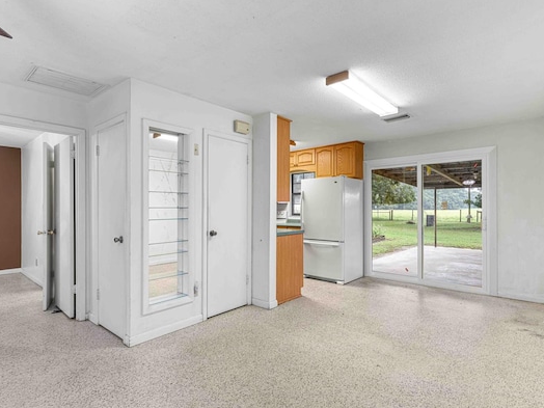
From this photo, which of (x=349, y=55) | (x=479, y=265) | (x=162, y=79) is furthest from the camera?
(x=479, y=265)

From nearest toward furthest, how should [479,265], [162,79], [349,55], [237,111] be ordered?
1. [349,55]
2. [162,79]
3. [237,111]
4. [479,265]

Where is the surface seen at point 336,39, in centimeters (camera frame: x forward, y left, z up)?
(210, -44, 110)

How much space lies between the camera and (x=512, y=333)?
2.91m

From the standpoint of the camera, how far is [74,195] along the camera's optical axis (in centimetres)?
339

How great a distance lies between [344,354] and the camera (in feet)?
8.35

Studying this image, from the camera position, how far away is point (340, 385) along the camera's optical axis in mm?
2101

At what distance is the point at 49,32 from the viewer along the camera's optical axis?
6.73 feet

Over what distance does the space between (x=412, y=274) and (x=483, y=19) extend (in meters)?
3.96

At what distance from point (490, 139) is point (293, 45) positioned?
3533 mm

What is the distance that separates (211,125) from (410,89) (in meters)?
2.06

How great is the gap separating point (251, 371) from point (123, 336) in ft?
4.32

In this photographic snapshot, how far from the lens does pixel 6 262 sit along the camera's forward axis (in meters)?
5.52

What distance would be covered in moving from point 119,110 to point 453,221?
4.62 metres

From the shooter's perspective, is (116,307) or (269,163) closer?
(116,307)

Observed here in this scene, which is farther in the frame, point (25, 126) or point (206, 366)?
point (25, 126)

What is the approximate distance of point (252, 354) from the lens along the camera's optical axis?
101 inches

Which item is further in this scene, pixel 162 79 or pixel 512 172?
pixel 512 172

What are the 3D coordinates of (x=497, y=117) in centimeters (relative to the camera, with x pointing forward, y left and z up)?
(387, -283, 108)

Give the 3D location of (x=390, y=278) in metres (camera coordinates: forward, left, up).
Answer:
(5.14, -1.98, -1.24)

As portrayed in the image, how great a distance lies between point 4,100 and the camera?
2875 millimetres

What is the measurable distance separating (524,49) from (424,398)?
248cm

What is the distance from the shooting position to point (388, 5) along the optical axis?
5.68 ft
